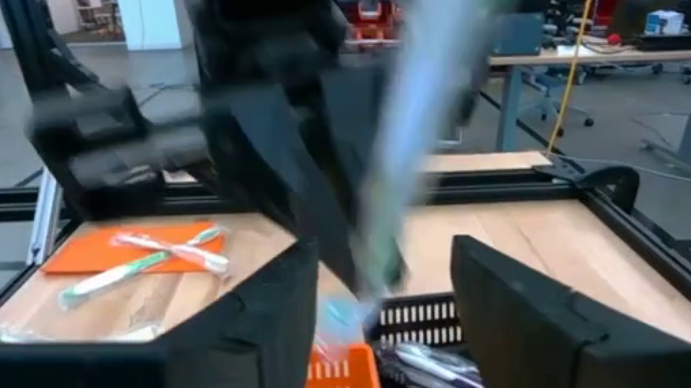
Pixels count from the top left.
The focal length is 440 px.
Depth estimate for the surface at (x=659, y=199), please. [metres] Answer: about 2.35 m
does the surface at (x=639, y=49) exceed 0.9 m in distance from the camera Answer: yes
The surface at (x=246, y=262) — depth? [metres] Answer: about 0.53 m
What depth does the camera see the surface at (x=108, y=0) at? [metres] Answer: about 4.64 m
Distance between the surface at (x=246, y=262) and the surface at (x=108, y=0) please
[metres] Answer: about 5.27 m
